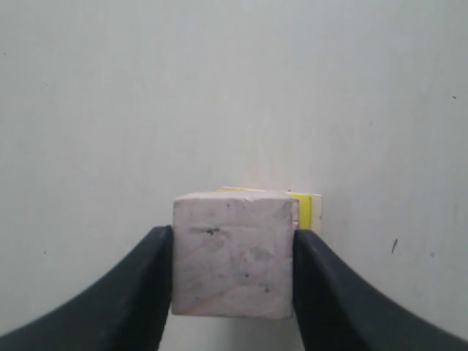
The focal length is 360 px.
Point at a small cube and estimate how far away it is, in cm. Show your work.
Position in the image: (232, 235)
Edges: (174, 251), (292, 256)
Size in pixels = sqrt((292 - 174)^2 + (256 - 251)^2) = 118 px
Physical size: about 3.9 cm
Distance from the camera = focal length * physical size / size in pixels = 360 * 3.9 / 118 = 11.9 cm
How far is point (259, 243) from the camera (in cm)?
11.6
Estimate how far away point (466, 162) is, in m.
0.330
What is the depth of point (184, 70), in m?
0.393
